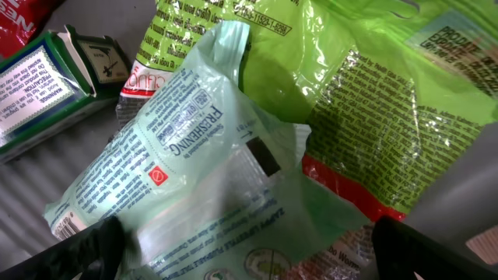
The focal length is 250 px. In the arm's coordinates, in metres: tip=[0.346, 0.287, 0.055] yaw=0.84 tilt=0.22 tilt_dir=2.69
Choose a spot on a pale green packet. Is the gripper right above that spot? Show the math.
Pale green packet: pixel (199, 181)
Spot straight below the gripper: (246, 229)
Offset right in the image ≈ -0.014 m
Offset up in the image ≈ 0.024 m
Image right, in the arm's axes = (cos(yaw), sin(yaw)) = (cos(0.84), sin(0.84)) = (0.667, 0.745)
Image up, in the arm's axes = (-sin(yaw), cos(yaw)) = (-0.745, 0.667)
Move = offset right · image right + offset up · image up = -0.014 · (0.667, 0.745) + 0.024 · (-0.745, 0.667) = (-0.027, 0.006) m
Target = tip + move = (0.346, 0.287) + (-0.027, 0.006) = (0.319, 0.293) m
Distance to move = √((-0.027)² + 0.006²) = 0.028 m
Lined up (within 0.02 m)? 0.028 ≥ 0.02, so no
